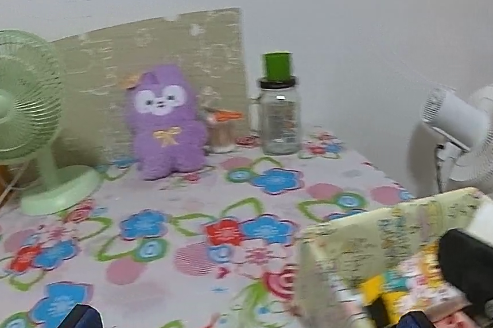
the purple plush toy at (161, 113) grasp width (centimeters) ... 12
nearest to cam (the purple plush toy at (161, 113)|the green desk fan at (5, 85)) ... green desk fan
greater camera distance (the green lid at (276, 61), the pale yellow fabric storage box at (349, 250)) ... green lid
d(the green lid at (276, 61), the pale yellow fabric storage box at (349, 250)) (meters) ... 0.41
